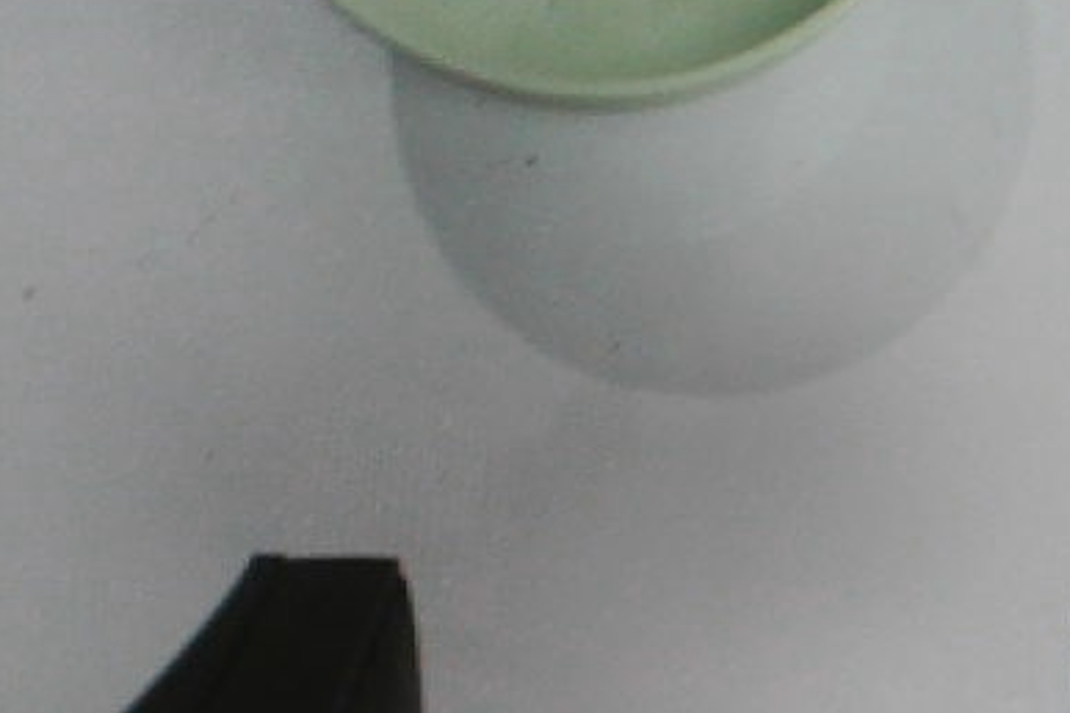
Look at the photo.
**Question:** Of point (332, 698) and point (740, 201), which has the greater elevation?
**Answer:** Point (332, 698)

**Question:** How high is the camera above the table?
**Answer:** 282 mm

